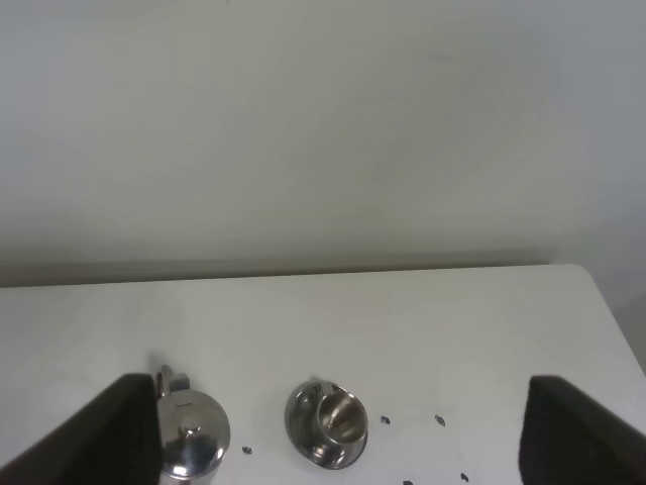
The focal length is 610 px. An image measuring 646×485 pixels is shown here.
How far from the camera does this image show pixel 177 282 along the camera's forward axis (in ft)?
2.30

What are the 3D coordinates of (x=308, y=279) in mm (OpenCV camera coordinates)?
(-17, 50, 776)

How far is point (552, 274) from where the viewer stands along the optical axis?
0.97m

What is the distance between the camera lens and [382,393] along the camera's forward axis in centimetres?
72.5

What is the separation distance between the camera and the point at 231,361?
0.67 meters

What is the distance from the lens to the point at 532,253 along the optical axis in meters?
1.01

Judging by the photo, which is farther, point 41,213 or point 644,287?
point 644,287

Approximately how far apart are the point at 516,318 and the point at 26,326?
24.74 inches

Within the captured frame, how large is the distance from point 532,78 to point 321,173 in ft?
0.80

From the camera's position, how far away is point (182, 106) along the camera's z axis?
1.852 feet

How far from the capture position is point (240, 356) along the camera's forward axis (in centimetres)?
68.0

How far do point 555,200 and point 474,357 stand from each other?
0.26 m

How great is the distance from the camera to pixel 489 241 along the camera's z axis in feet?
3.09

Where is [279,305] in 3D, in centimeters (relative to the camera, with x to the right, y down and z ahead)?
(-5.2, 7.9, 73.7)

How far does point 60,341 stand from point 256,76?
1.063ft

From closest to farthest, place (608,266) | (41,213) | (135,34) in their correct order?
1. (135,34)
2. (41,213)
3. (608,266)

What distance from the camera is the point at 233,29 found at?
507 mm

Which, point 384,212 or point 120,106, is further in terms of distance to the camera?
point 384,212

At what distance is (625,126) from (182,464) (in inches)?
24.97

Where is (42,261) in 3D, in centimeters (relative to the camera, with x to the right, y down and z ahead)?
(-32.1, 2.4, 71.3)

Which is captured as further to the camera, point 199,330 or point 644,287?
point 644,287

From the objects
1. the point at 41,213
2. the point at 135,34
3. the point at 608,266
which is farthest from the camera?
the point at 608,266

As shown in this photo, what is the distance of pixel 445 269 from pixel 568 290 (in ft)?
0.73
